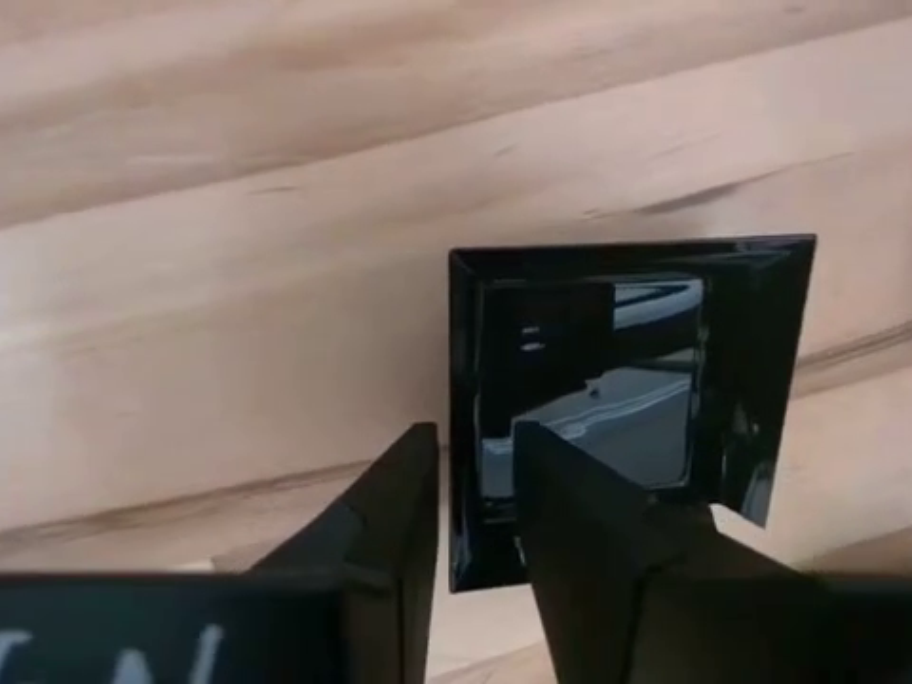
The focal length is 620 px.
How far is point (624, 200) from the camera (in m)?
0.11
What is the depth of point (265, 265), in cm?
10.2
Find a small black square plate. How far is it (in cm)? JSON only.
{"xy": [627, 341], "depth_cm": 9.9}
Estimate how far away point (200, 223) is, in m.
0.10
